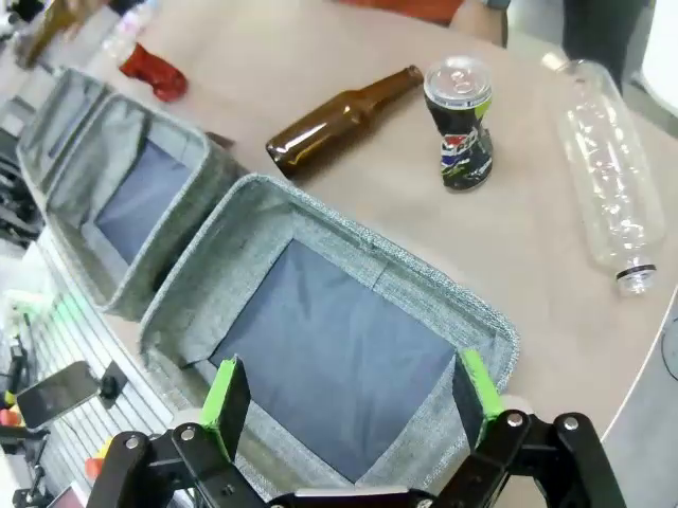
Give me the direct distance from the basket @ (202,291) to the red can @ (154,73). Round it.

36 cm

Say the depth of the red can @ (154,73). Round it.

49 cm

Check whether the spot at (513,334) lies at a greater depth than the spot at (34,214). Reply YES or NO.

NO

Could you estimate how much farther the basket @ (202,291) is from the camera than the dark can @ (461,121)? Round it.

11 cm

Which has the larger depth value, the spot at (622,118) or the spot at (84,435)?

The spot at (84,435)

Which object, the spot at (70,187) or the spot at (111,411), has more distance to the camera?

The spot at (111,411)

